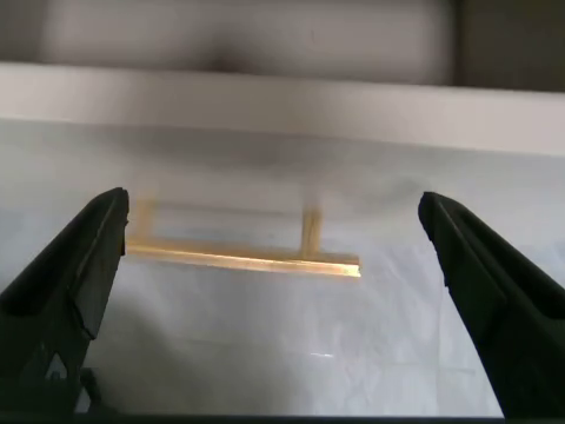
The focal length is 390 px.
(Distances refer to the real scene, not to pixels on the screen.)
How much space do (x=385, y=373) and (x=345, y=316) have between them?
0.357ft

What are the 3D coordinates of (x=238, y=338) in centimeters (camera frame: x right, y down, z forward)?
(-7.4, 20.9, 63.2)

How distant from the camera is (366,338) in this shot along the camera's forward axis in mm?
635

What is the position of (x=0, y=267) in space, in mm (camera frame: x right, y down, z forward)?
(-498, 99, 633)

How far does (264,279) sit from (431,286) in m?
0.27

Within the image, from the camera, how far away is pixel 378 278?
0.65m

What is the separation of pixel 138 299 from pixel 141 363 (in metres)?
0.11

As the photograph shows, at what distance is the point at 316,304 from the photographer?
639mm

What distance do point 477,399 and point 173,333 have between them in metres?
0.50

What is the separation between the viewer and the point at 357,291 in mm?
643

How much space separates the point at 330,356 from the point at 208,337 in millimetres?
200

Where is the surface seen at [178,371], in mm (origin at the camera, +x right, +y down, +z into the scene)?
(-175, 267, 629)

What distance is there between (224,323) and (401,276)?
302 mm

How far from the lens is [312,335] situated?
0.63 meters

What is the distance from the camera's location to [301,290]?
2.106ft

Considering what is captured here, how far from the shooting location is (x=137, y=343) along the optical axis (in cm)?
62.7

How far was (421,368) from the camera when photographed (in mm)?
631

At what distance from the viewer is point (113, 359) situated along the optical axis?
0.62 metres
